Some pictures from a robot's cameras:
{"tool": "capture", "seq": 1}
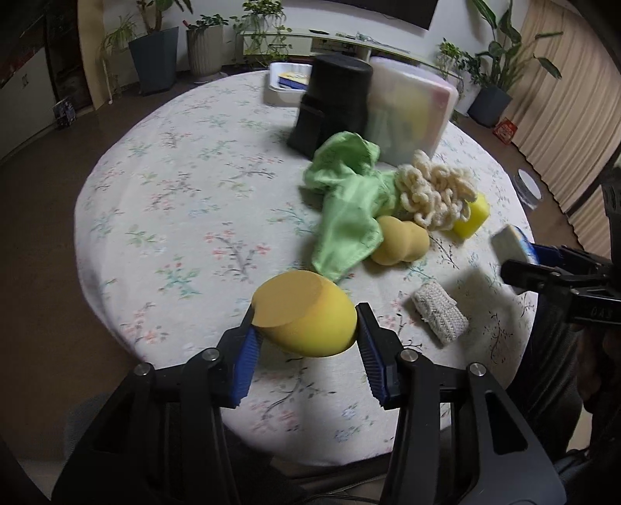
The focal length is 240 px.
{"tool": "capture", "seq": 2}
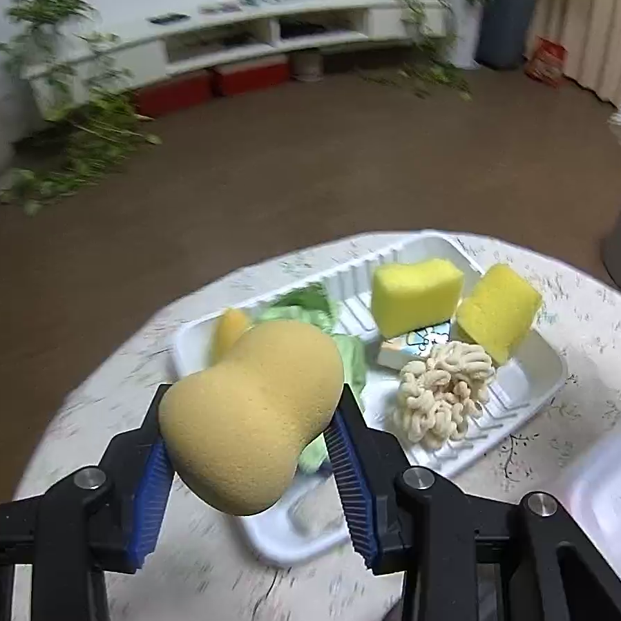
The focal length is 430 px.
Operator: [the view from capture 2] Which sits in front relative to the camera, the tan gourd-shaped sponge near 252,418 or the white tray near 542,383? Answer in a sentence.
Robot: The tan gourd-shaped sponge is closest.
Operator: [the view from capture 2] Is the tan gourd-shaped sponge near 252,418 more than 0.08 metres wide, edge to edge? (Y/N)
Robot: N
